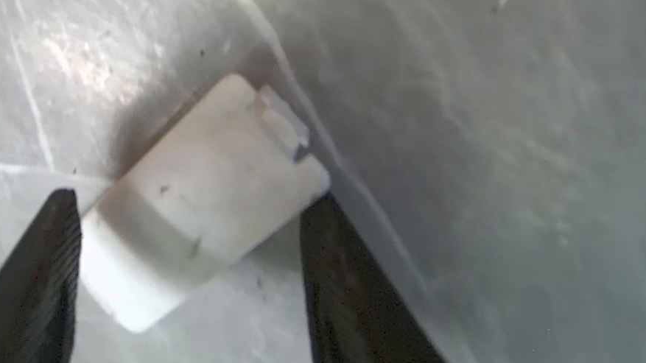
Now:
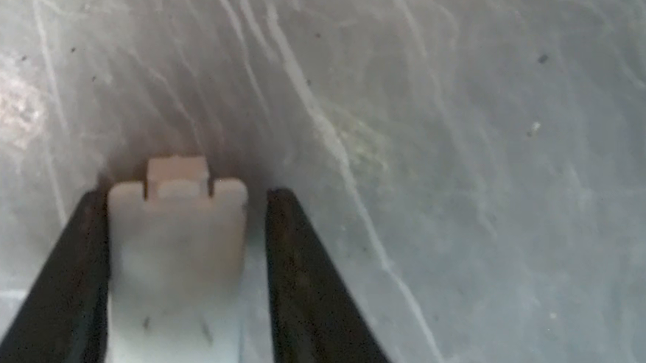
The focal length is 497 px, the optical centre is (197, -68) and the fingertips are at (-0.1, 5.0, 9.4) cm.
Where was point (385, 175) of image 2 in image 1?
[324, 61]
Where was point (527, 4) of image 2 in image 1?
out of view
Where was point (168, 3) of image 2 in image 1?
out of view
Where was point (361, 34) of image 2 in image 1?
out of view
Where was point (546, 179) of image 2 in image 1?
[527, 67]
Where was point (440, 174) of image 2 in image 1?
[388, 60]
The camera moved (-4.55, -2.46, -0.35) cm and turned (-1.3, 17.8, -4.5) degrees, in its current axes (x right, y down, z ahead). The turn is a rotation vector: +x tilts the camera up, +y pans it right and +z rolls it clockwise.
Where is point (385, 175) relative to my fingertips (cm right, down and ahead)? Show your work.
Match in image 1: (324, 61)
Lens distortion: small
Corrected for the turn = (324, 61) rotated by (1.3, -17.8, 4.5) degrees = (157, 49)
Disparity in x = 157 - 385 = -228 px
Pixels from centre = 157 - 197 = -40 px
Depth = (focal length * move right - pixels from centre * move ahead) / disparity = (497 * (-4.55) - (-40) * (-0.35)) / (-228) = (-2261.35 - 14) / (-228) = -2275.35 / (-228) = 10.0 cm
Right of the camera ~ 3.8 cm
Down from the camera ~ 4.6 cm
Offset = (right, down, depth) - fingertips = (3.8, 4.6, 10.0) - (-0.1, 5.0, 9.4) = (3.9, -0.4, 0.6) cm
Would the fingertips close on that exact spot? maybe
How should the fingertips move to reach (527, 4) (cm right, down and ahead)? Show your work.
Match in image 1: out of view, so can't triangulate
Depth by eye ~ 9.6 cm
Right of the camera = (x - centre x) * depth / focal length = (527 - 197) * 9.6 / 497 = 6.4 cm
Down from the camera = (y - centre y) * depth / focal length = (4 - (-68)) * 9.6 / 497 = 1.4 cm
Offset = (right, down, depth) - fingertips = (6.4, 1.4, 9.6) - (-0.1, 5.0, 9.4) = (6.5, -3.6, 0.2) cm
Would the fingertips close on that exact spot? no
